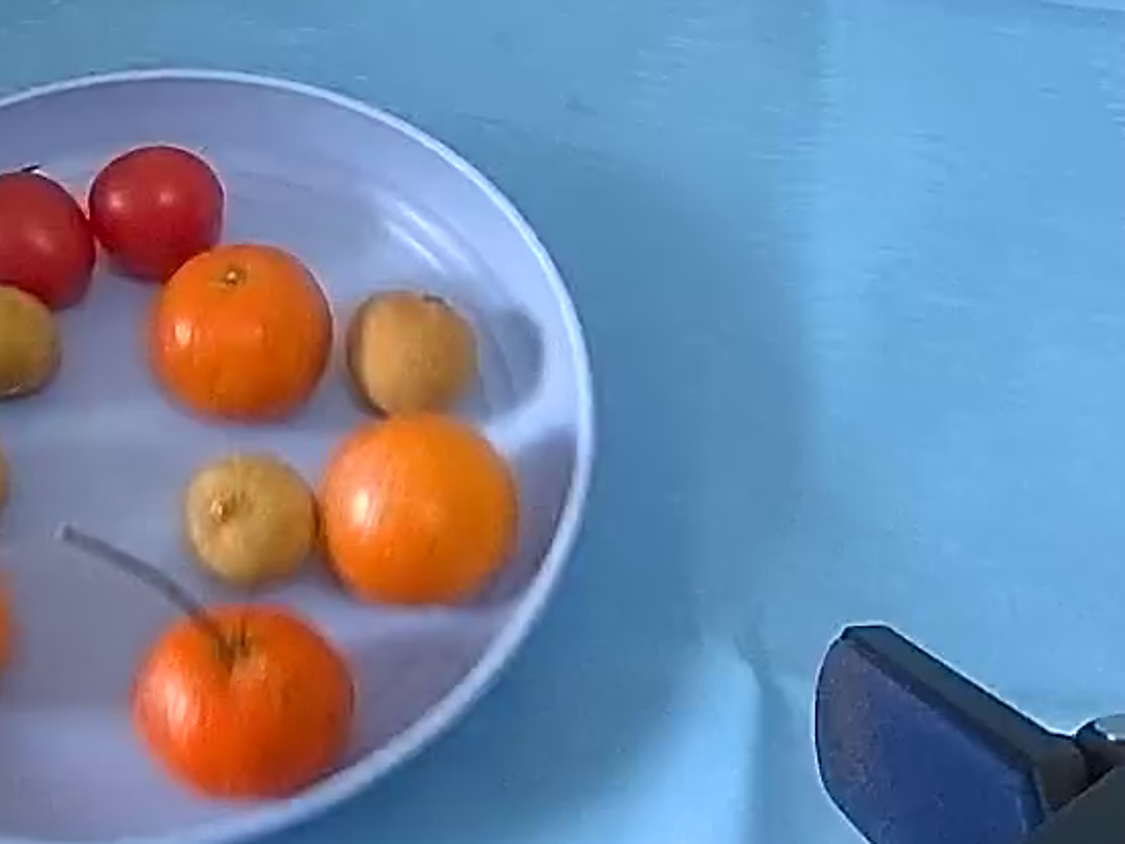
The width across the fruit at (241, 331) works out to 4cm.
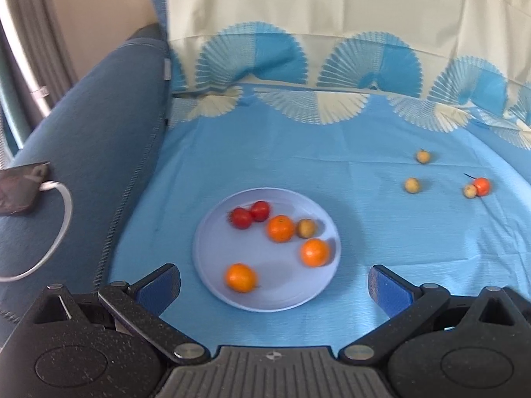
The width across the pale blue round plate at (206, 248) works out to 20cm.
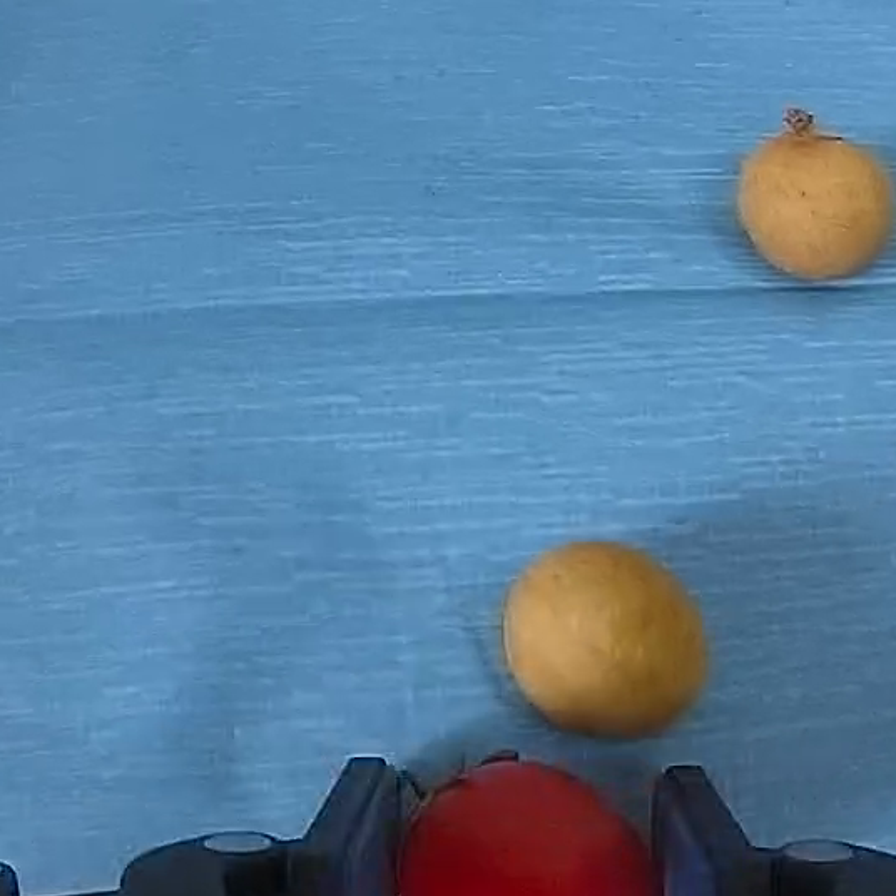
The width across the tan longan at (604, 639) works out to 3cm.
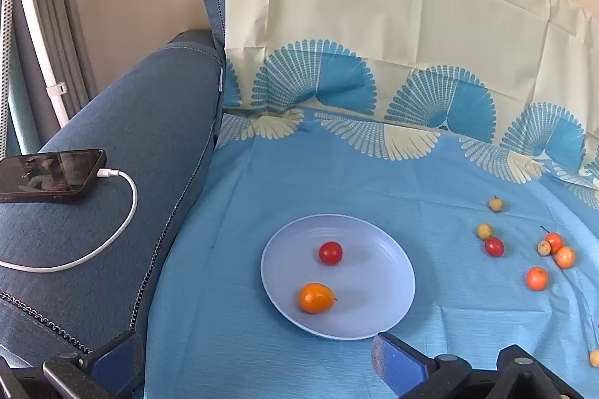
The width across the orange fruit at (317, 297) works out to 4cm.
